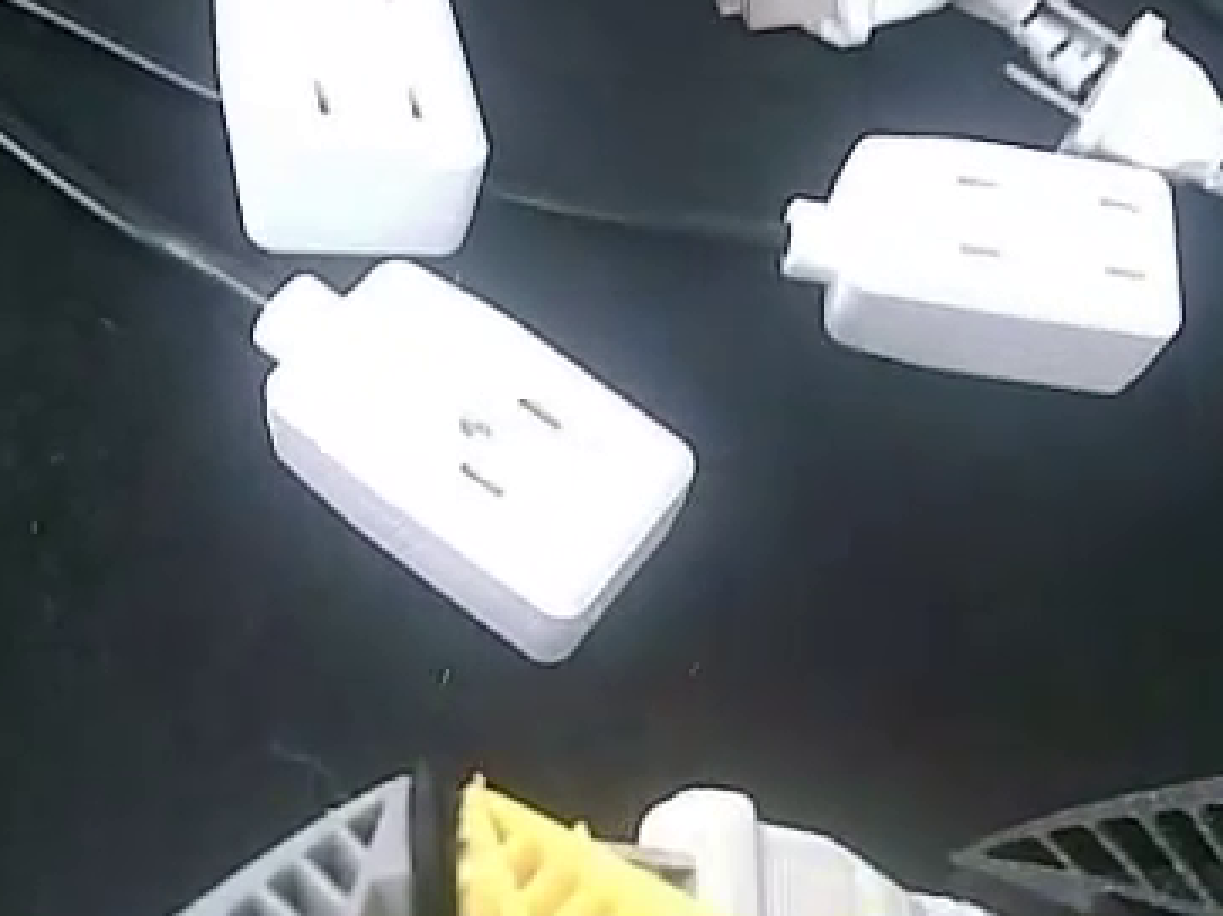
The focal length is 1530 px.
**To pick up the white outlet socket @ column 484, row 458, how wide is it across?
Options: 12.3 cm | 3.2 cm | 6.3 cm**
3.2 cm

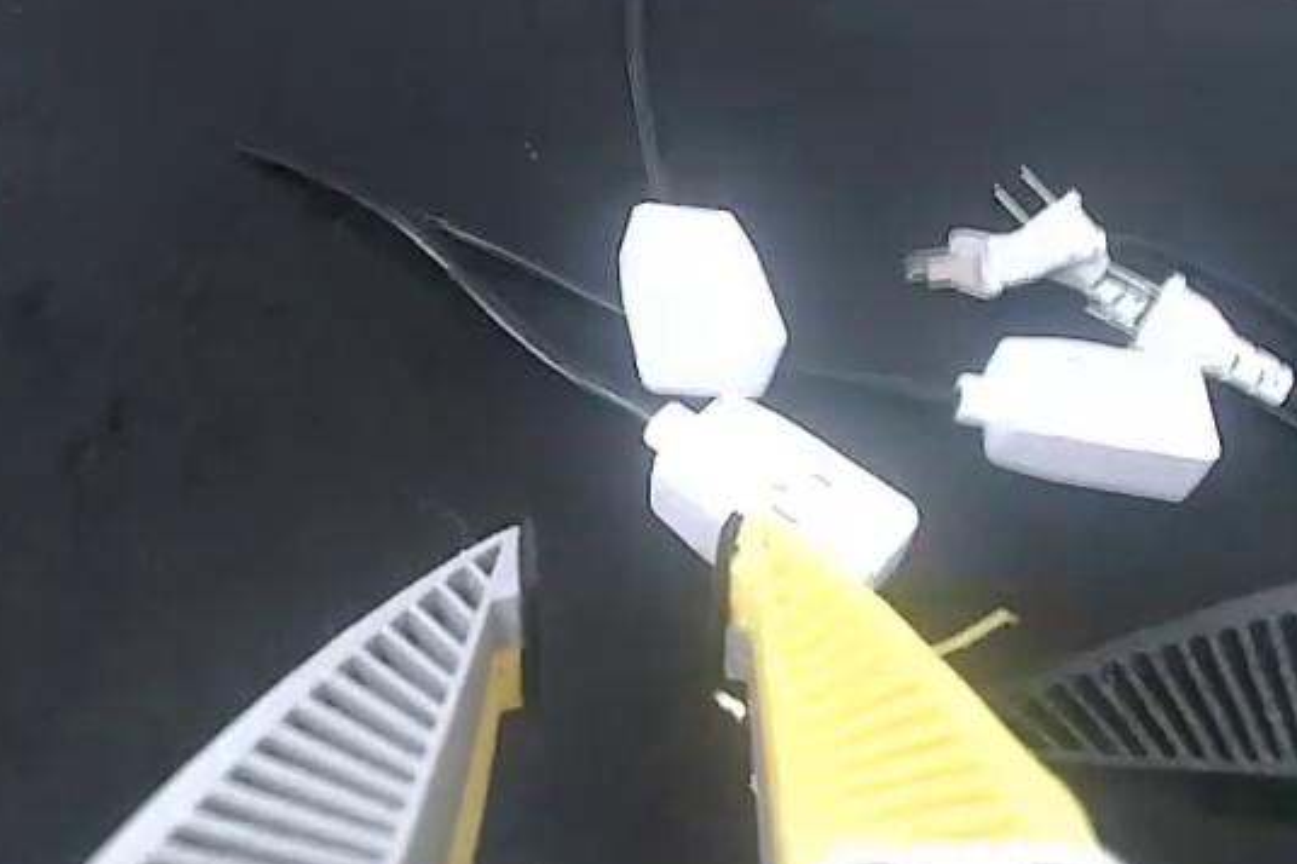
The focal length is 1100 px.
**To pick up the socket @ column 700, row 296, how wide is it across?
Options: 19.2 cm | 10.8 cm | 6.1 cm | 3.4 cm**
3.4 cm

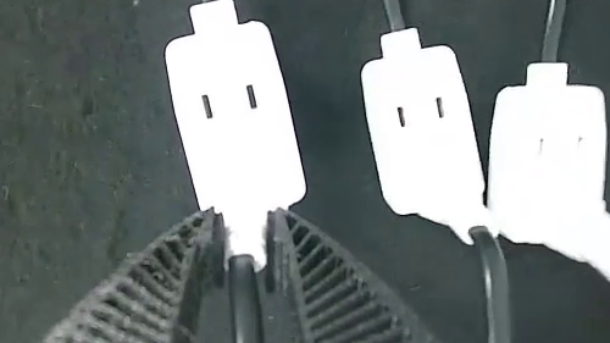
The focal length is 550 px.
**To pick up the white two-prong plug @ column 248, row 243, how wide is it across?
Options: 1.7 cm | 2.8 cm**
2.8 cm

